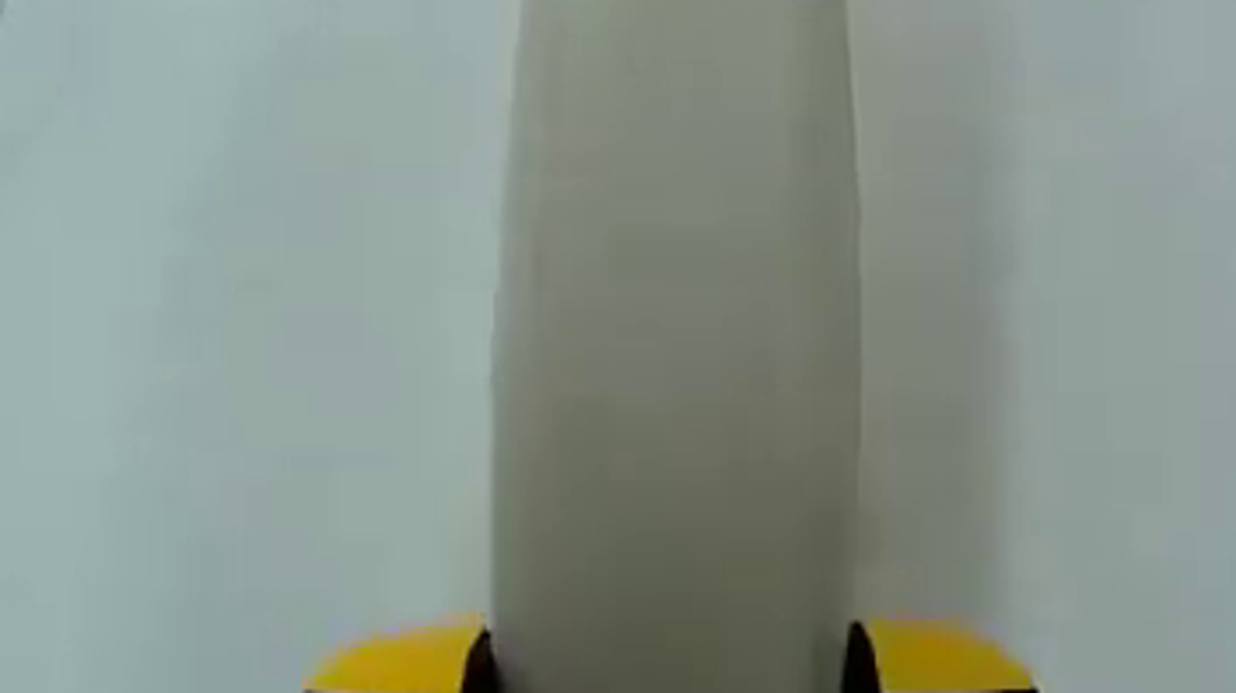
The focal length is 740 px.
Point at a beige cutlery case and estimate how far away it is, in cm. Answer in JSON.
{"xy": [670, 215], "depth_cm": 10.4}
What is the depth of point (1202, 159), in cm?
15.3
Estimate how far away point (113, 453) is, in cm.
14.2
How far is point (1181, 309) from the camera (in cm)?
14.5
